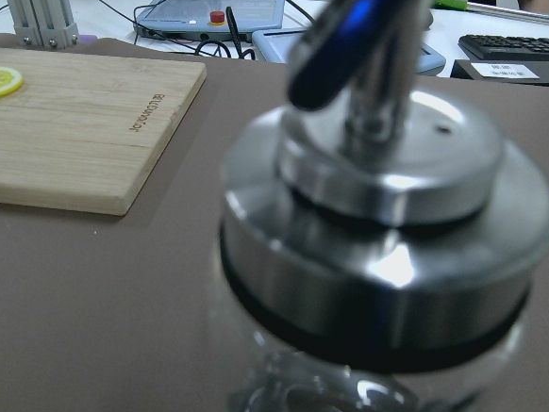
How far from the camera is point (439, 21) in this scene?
1.00m

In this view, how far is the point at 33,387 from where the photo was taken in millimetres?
207

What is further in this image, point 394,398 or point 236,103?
point 236,103

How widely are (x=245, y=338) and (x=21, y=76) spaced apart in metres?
0.36

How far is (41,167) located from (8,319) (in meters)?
0.12

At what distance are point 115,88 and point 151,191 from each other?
0.15 metres

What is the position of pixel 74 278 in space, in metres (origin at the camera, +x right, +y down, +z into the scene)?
(-0.119, 0.043, 0.258)

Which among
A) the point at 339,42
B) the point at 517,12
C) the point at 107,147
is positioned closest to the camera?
the point at 339,42

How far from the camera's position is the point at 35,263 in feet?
0.87

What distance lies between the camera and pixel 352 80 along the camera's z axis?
0.13 m

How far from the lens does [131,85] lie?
0.43m

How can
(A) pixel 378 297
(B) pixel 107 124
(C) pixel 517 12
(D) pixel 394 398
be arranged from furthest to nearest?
1. (C) pixel 517 12
2. (B) pixel 107 124
3. (D) pixel 394 398
4. (A) pixel 378 297

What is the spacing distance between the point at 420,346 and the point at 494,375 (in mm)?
65

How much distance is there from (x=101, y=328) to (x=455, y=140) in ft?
0.67

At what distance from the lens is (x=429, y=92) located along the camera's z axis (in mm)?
448

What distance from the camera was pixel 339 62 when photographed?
0.11m

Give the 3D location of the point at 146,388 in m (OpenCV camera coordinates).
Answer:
(-0.061, 0.087, 0.208)

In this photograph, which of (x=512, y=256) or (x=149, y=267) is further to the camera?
(x=149, y=267)

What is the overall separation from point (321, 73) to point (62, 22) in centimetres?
50.7

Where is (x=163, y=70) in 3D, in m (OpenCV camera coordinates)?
(-0.116, -0.143, 0.456)

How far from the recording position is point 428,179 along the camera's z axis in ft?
0.58

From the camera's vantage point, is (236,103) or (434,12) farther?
(434,12)

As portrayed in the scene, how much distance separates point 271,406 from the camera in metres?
0.20
